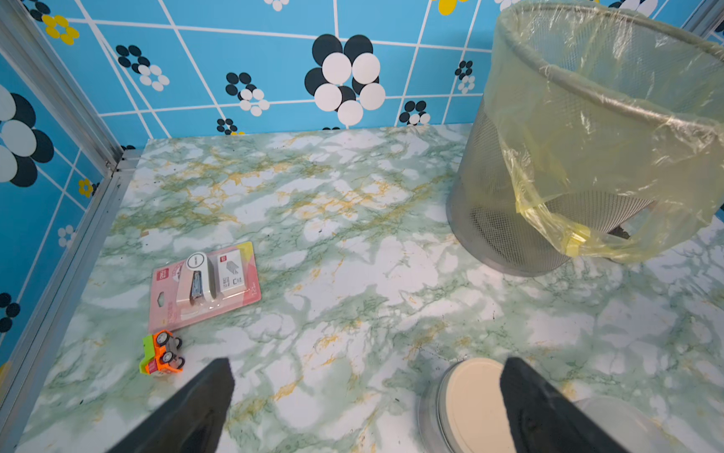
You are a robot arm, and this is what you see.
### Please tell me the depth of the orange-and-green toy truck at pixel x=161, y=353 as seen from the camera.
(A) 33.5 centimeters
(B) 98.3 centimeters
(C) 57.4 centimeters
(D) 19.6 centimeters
(A) 33.5 centimeters

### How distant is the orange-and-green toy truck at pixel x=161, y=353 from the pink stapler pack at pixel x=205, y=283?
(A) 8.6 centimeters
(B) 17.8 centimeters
(A) 8.6 centimeters

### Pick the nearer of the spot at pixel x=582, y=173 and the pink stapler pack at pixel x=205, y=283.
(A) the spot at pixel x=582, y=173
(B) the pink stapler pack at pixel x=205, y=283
(A) the spot at pixel x=582, y=173

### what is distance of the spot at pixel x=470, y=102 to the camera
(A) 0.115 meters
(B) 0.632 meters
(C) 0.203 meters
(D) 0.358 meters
(B) 0.632 meters

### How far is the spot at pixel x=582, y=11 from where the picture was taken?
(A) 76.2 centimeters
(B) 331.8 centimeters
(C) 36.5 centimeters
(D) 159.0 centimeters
(C) 36.5 centimeters

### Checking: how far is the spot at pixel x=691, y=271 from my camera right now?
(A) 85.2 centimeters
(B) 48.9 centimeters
(B) 48.9 centimeters

